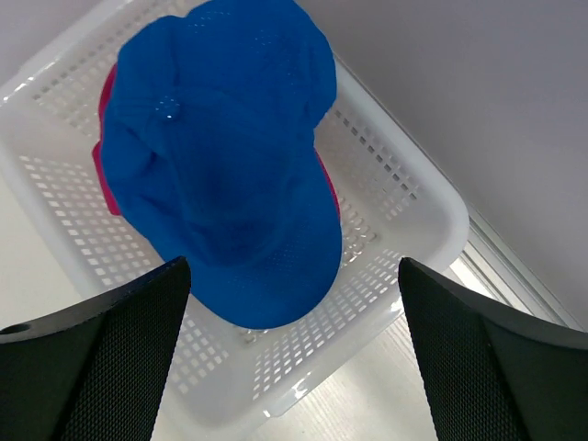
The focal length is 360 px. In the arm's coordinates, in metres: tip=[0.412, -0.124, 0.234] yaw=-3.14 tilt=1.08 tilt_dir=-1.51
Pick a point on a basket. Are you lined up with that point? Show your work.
Basket: pixel (235, 377)
Spot straight below the gripper: (317, 278)
Offset right in the picture ≈ -0.072 m
Offset up in the picture ≈ -0.083 m
Picture right, in the arm's axes = (cos(yaw), sin(yaw)) = (cos(-3.14), sin(-3.14)) = (-1.000, -0.002)
Picture up, in the arm's axes = (-sin(yaw), cos(yaw)) = (0.002, -1.000)
Move = offset right × picture right + offset up × picture up = -0.072 × (-1.000, -0.002) + (-0.083) × (0.002, -1.000) = (0.072, 0.083) m
Target = tip + move = (0.412, -0.124) + (0.072, 0.083) = (0.484, -0.041) m
Distance to move = √(0.072² + 0.083²) = 0.110 m
Lined up (within 0.02 m)? 0.110 ≥ 0.02, so no
